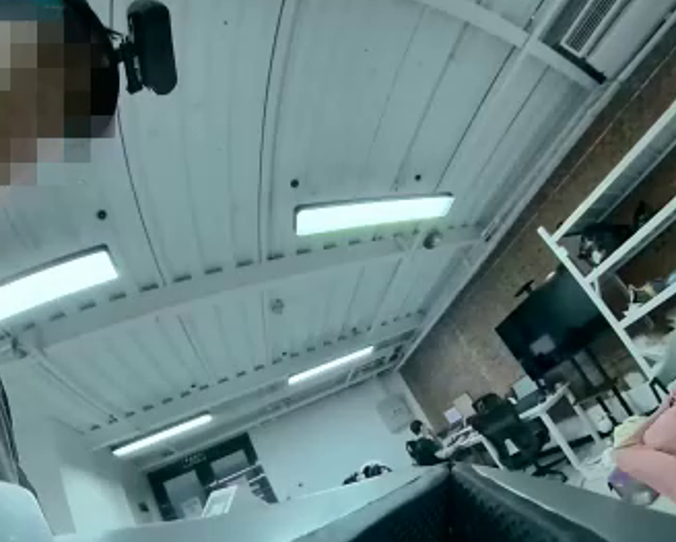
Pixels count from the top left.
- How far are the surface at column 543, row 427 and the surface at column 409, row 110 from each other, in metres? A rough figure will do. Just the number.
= 3.64
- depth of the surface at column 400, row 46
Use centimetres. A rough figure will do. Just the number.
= 179
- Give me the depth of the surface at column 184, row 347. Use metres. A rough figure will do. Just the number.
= 3.53
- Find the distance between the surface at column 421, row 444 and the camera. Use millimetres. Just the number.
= 4329
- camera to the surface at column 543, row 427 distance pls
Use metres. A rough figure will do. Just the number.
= 2.80
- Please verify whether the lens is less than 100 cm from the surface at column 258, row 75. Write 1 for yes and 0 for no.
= 0
